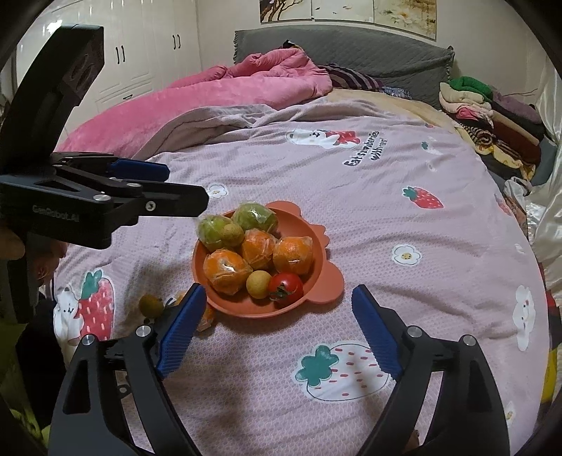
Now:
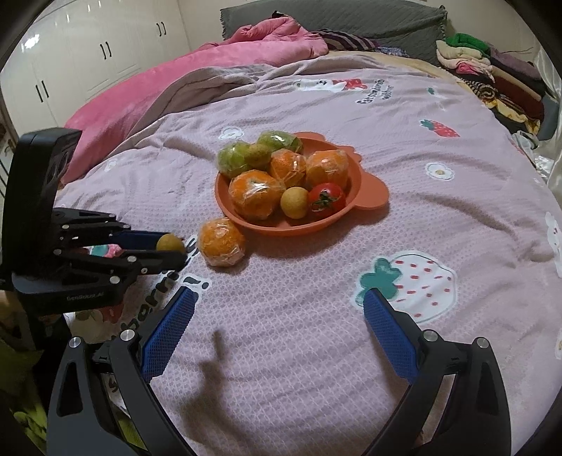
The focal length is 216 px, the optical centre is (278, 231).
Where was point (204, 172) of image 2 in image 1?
[187, 231]
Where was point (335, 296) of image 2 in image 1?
[279, 370]
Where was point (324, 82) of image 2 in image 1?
[317, 135]
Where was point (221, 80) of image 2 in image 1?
[218, 122]
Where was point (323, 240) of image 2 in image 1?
[277, 323]
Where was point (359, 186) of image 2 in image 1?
[318, 276]
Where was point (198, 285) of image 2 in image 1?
hidden
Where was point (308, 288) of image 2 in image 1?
[259, 361]
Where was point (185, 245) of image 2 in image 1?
[164, 302]
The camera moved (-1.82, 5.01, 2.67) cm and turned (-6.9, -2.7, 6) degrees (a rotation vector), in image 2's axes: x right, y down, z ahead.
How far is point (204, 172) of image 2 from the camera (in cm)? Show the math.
Match in image 1: (187, 231)
Lens distortion: too large to triangulate
Depth by eye ≈ 24.0 cm
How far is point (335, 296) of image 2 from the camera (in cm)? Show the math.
Match in image 1: (279, 370)
Lens distortion: too large to triangulate
Depth by eye ≈ 13.0 cm
